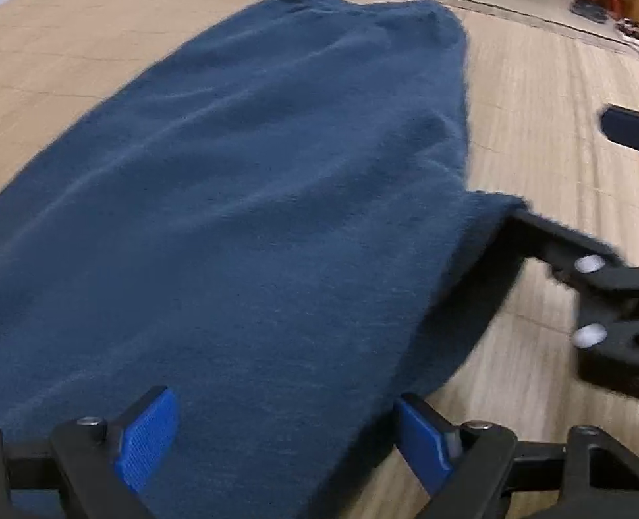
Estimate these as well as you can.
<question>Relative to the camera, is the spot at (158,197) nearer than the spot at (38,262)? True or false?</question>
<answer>False</answer>
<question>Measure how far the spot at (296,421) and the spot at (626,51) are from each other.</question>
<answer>23.4 in</answer>
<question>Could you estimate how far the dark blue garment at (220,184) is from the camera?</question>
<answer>9.7 in</answer>
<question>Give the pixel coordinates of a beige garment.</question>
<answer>I can't find the beige garment in this picture.</answer>
